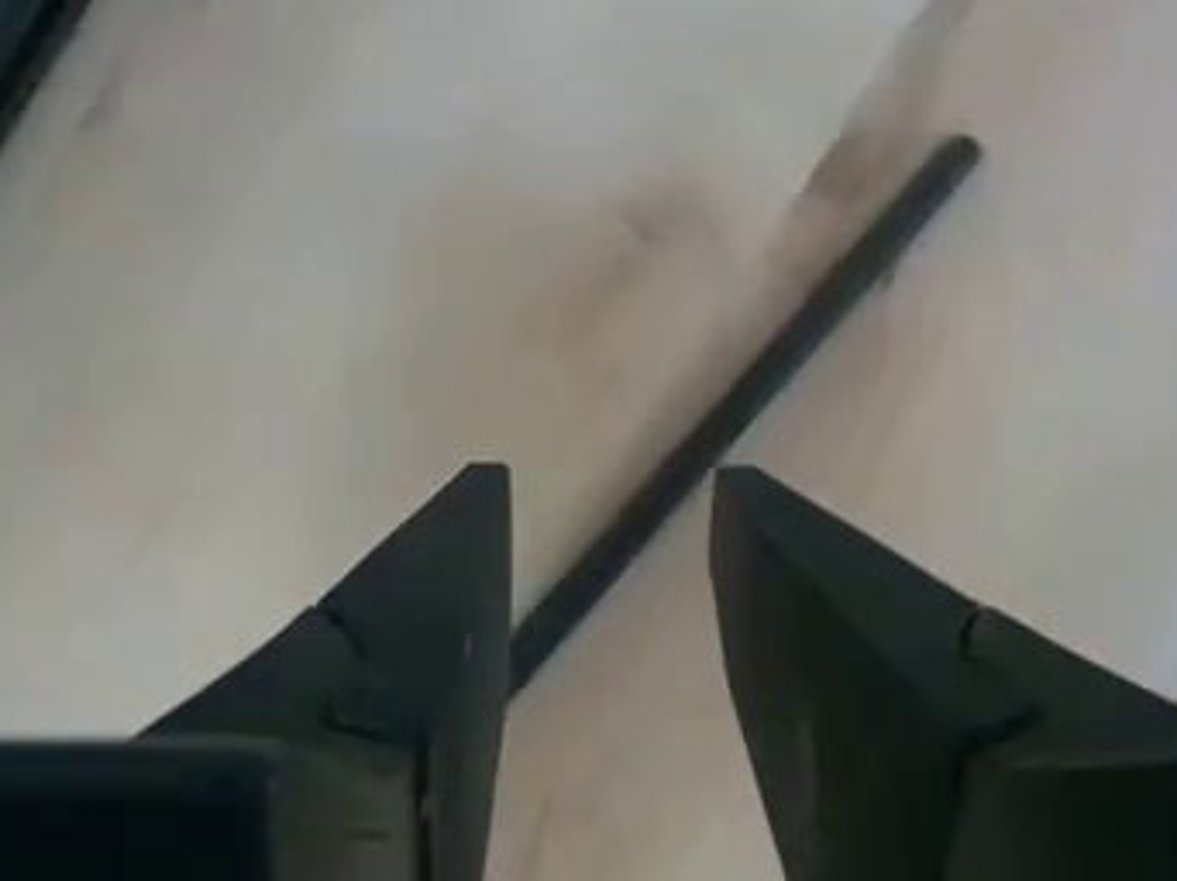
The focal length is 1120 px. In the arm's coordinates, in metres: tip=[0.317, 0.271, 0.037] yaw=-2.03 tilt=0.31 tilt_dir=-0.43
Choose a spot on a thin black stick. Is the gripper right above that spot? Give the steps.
Thin black stick: pixel (789, 335)
Spot straight below the gripper: (595, 454)
Gap right in the picture: about 0.026 m
Gap up in the picture: about 0.016 m
Picture right, in the arm's axes = (cos(yaw), sin(yaw)) = (cos(-2.03), sin(-2.03)) = (-0.443, -0.896)
Picture up, in the arm's axes = (-sin(yaw), cos(yaw)) = (0.896, -0.443)
Move = gap right * picture right + gap up * picture up = 0.026 * (-0.443, -0.896) + 0.016 * (0.896, -0.443) = (0.003, -0.030) m
Goal = tip + move = (0.317, 0.271) + (0.003, -0.030) = (0.320, 0.241) m
Length of the move = sqrt(0.003^2 + (-0.030)^2) = 0.030 m
Lined up (within 0.02 m)? 0.030 >= 0.02, so no
